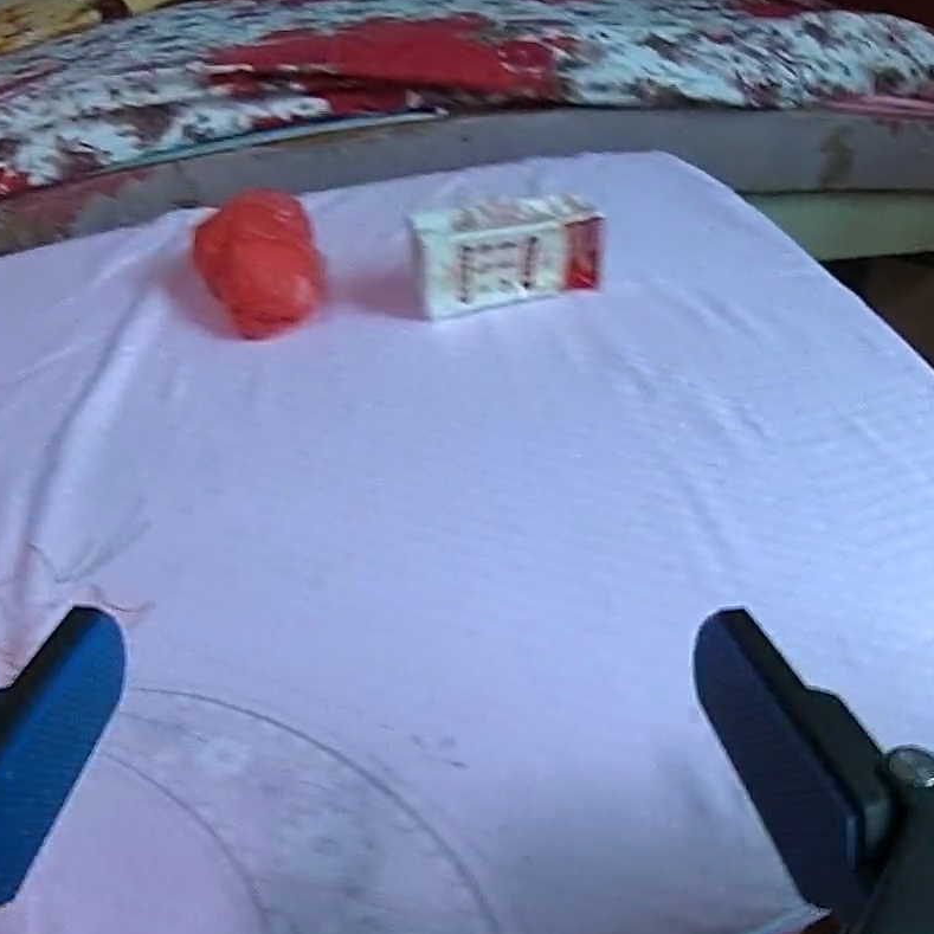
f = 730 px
The crumpled red bag is approximately 7.3cm in width.
The camera sees the crumpled red bag at a depth of 39.7cm.
The vector from the small white-and-red carton seen at (509, 256) to the crumpled red bag seen at (258, 264) has a length of 14.1cm.
Of the two, the small white-and-red carton and the table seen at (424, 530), the farther is the small white-and-red carton.
For the small white-and-red carton, the width is 5.8cm.
